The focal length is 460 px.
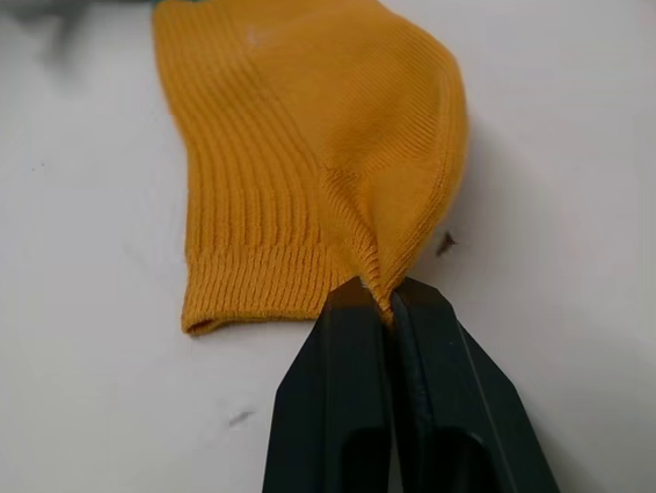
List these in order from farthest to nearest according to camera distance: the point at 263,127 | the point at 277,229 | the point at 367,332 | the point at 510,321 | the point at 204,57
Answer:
the point at 204,57, the point at 263,127, the point at 277,229, the point at 510,321, the point at 367,332

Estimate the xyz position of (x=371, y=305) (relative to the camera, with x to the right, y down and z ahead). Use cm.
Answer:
(0.8, 1.1, 8.2)

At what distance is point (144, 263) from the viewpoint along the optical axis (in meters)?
0.121

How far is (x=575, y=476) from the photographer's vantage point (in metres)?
0.079

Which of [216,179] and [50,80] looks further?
[50,80]

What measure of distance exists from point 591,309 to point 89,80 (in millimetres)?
187

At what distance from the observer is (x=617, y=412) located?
0.273ft

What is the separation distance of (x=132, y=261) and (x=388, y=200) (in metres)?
0.071

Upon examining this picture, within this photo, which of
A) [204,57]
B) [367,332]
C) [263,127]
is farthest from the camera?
[204,57]

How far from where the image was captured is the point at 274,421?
0.207 feet

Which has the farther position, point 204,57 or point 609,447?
point 204,57

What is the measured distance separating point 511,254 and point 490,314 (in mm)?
16

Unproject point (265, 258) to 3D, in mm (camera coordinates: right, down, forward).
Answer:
(-15, 3, 111)

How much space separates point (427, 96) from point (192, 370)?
8.7cm

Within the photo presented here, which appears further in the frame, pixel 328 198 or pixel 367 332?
pixel 328 198

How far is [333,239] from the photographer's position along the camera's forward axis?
108 mm

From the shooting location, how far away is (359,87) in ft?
0.430

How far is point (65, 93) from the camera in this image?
0.574 feet

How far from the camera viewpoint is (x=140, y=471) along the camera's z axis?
93mm

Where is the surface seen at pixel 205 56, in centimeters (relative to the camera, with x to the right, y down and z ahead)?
(-4.4, -6.9, 16.4)

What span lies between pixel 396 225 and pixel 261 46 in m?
0.098

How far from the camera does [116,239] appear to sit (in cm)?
12.8

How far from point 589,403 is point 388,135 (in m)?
0.076
